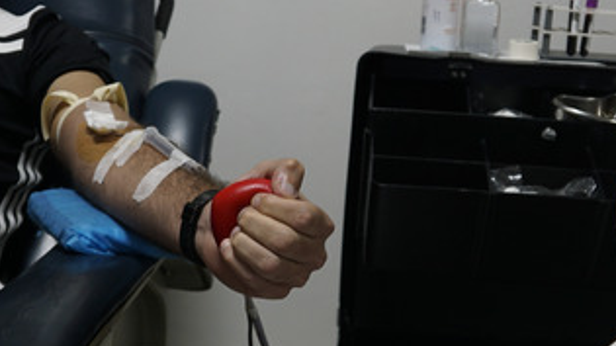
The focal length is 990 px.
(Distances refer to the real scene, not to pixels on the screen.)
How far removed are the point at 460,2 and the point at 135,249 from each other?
0.82 metres

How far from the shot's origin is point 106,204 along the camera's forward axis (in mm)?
1367

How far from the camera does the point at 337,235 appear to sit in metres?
2.27

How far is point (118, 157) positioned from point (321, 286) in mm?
1037

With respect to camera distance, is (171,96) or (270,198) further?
(171,96)

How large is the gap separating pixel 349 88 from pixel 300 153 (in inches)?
7.2

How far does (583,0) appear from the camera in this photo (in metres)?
1.99

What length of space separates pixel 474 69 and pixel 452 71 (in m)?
0.04

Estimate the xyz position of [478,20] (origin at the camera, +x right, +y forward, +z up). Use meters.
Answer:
(0.31, 1.83, 0.28)

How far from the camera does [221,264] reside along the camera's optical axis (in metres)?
1.23

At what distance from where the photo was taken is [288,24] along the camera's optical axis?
2191 mm

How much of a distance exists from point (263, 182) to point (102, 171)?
0.88 feet

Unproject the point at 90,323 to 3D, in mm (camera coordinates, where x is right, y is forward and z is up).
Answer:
(-236, 1064, -163)

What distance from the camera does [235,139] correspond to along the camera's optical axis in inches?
88.9

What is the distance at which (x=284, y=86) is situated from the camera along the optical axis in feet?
7.30

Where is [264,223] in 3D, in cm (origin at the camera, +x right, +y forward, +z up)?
(-5, 118, -6)

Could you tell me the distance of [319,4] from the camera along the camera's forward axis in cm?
218

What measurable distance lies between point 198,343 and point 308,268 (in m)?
1.25

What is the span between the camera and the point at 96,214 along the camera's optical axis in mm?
1353
